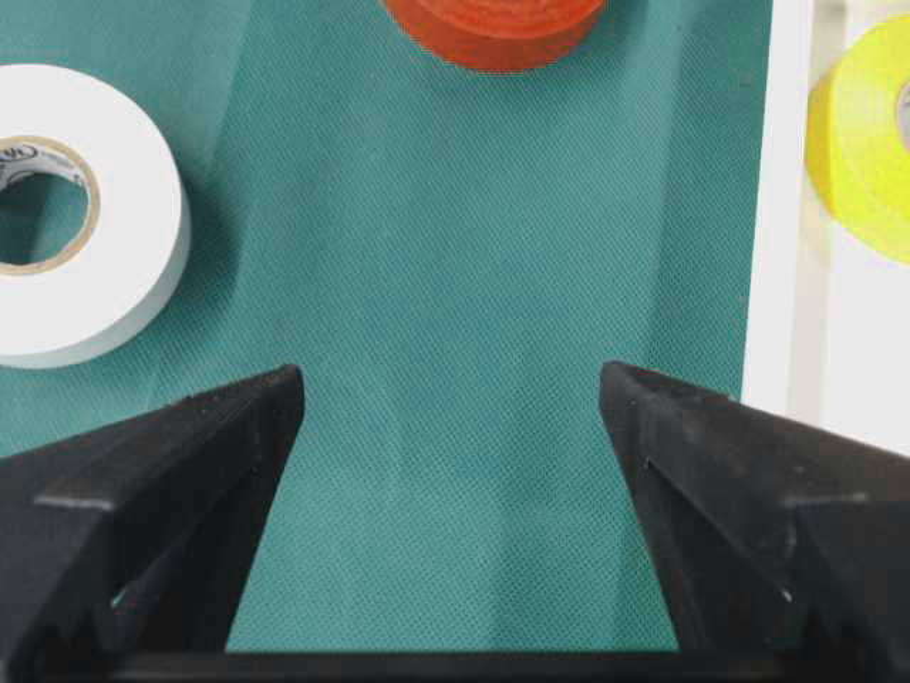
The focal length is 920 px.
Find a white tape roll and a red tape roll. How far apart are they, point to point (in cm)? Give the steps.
White tape roll: pixel (77, 305), depth: about 22.6 cm
Red tape roll: pixel (478, 34), depth: about 25.5 cm
Offset across the image: about 12.5 cm
Depth offset = 25.5 - 22.6 = 2.9 cm
Total distance = sqrt(offset across the image^2 + depth offset^2) = sqrt(12.5^2 + 2.9^2) = 12.8 cm
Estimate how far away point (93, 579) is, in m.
0.086
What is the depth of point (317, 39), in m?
0.270
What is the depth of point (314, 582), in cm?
23.8
